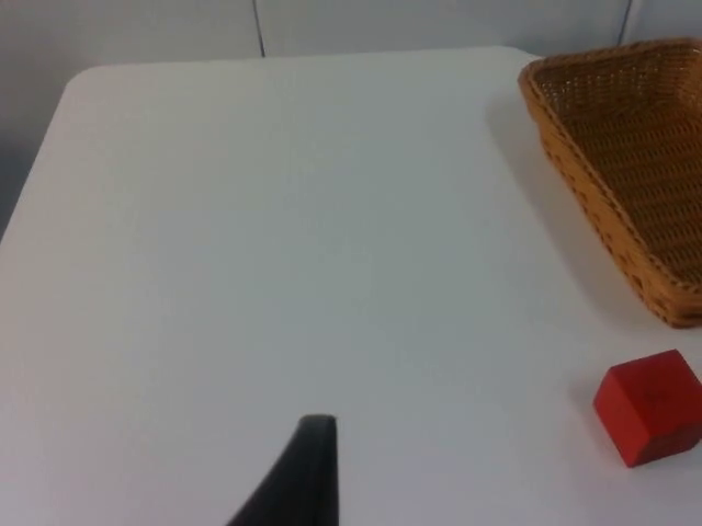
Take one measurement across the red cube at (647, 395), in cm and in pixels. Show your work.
Real size ≈ 6.3 cm
Edge pixels: (637, 360), (666, 456)
Apparent size = √((666 - 637)² + (456 - 360)²) = 100 px
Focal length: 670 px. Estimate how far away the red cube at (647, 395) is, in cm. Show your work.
Depth = focal length · real size / apparent size = 670 · 6.3 / 100 = 42.2 cm
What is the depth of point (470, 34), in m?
0.737
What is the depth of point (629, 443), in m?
0.424
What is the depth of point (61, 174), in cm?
63.8
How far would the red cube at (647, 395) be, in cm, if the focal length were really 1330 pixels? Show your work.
Depth = focal length · real size / apparent size = 1330 · 6.3 / 100 = 83.8 cm
